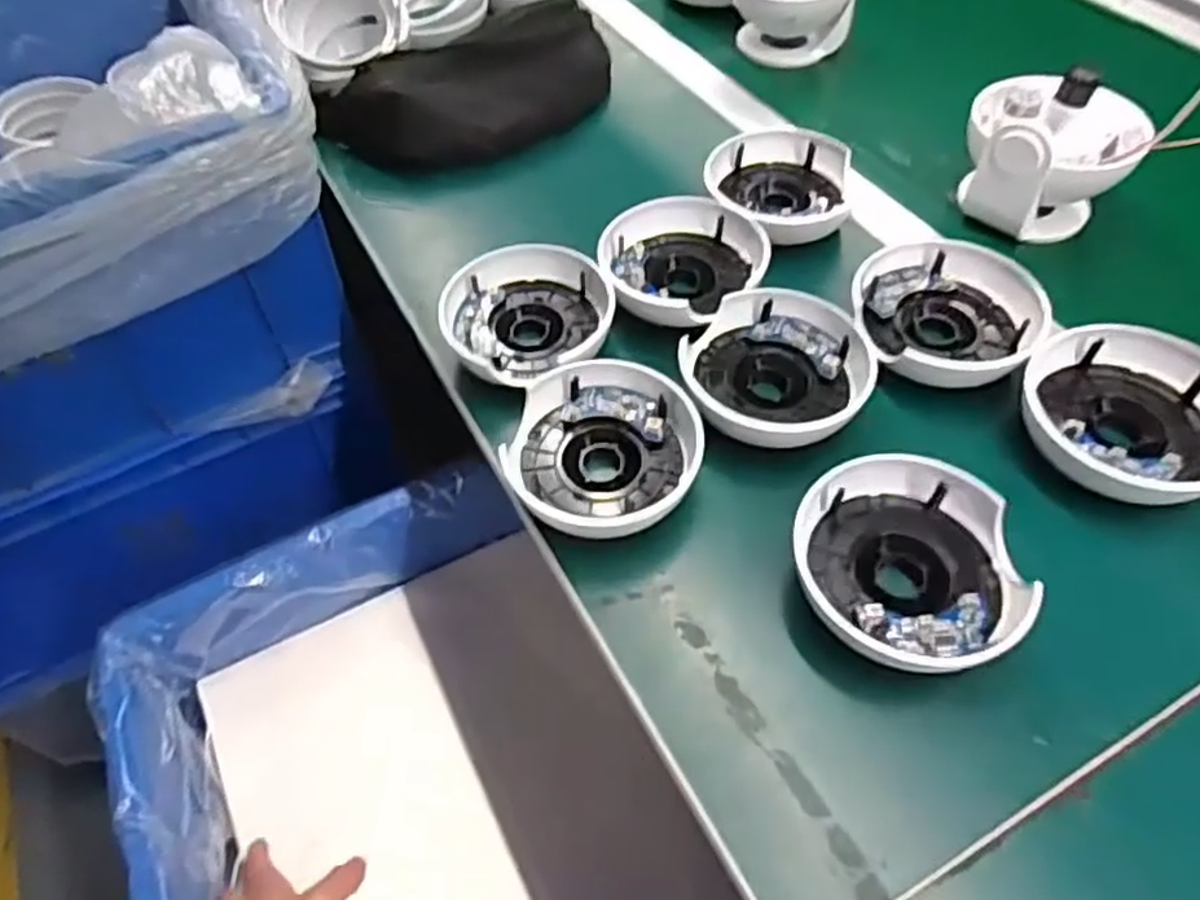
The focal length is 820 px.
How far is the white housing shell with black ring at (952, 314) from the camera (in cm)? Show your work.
Edges: (852, 313), (1052, 313)
Actual size ≈ 13.4 cm
Apparent size = 1052 - 852 = 200 px
Depth = focal length * actual size / apparent size = 820 * 13.4 / 200 = 54.9 cm
